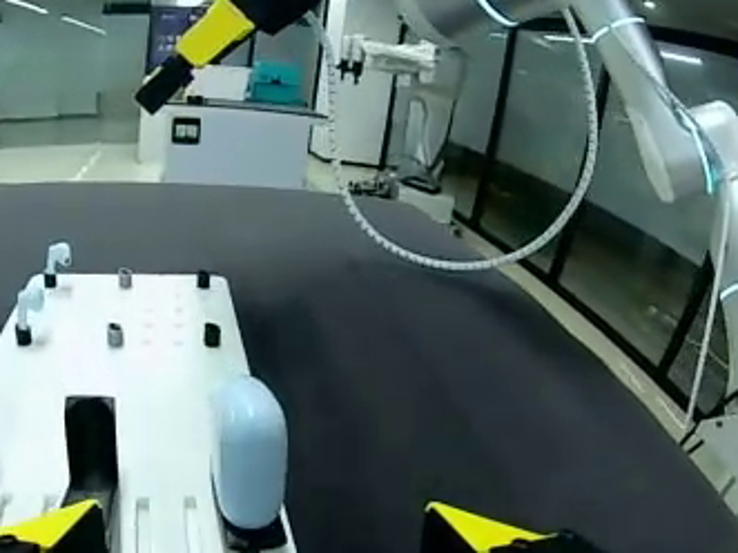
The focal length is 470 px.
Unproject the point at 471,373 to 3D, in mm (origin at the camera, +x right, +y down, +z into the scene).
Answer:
(73, 66, 320)

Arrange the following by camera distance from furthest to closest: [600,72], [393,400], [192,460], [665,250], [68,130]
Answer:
[68,130]
[600,72]
[665,250]
[393,400]
[192,460]

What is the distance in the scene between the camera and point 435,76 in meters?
2.780

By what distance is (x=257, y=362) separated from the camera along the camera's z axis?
10.82 inches

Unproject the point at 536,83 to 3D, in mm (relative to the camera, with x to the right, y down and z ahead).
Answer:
(1204, -1351, 2951)

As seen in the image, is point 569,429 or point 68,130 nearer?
point 569,429

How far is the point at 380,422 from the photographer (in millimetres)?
248

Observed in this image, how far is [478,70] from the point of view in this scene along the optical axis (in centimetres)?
348.7

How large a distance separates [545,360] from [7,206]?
619 millimetres

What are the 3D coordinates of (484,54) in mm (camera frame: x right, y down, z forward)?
(985, -1776, 3404)

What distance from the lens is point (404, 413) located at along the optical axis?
26.0cm

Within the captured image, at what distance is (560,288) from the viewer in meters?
2.667

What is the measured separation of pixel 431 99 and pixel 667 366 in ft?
6.693

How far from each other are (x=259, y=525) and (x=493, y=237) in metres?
3.352

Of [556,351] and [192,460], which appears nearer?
[192,460]

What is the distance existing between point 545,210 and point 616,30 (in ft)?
8.146

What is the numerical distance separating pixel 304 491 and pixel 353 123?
13.433ft

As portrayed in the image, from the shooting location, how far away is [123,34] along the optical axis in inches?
141.60

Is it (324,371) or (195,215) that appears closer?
(324,371)

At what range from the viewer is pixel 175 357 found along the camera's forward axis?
0.831ft

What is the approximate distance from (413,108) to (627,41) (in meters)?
2.588

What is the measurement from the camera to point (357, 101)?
3941 mm

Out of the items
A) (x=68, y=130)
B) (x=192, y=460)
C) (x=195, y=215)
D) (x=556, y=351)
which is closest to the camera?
(x=192, y=460)
